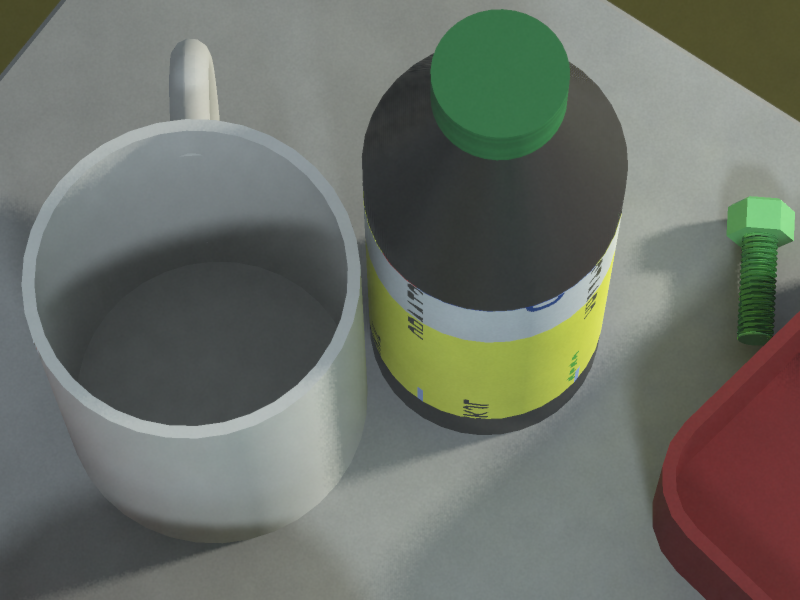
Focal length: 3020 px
The distance between the lens and the bottle at (491, 225) is sixty-seven centimetres.
In this image, the depth of the bolt at (758, 261) is roughly eighty centimetres.
From the viewpoint of this photo, the mug at (201, 320) is eighty-one centimetres away.
